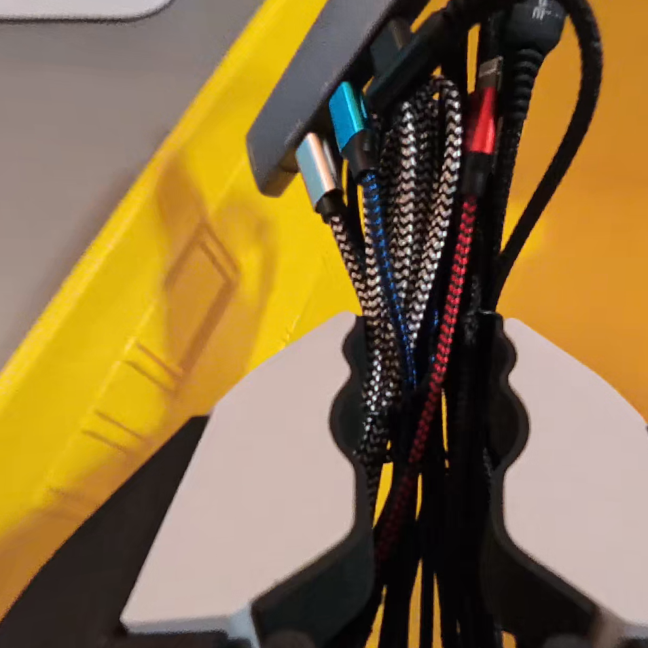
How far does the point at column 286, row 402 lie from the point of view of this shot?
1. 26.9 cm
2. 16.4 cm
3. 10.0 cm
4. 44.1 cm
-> 3
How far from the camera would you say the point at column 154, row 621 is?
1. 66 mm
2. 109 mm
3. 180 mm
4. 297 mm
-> 1
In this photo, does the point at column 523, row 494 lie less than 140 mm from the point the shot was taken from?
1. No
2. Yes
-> 2
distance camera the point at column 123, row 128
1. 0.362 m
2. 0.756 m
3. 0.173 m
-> 1
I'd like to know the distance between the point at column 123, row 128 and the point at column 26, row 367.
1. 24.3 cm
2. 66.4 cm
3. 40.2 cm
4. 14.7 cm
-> 1
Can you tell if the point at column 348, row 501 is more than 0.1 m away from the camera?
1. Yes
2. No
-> 2
